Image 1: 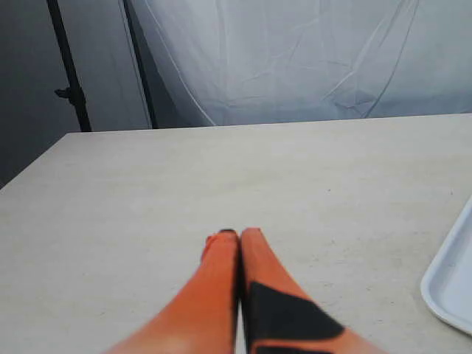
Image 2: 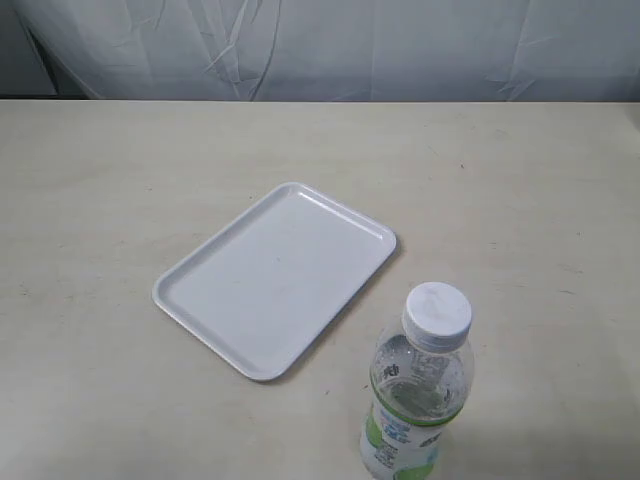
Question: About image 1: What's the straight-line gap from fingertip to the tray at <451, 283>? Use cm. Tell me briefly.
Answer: About 31.8 centimetres from the tray at <451, 283>.

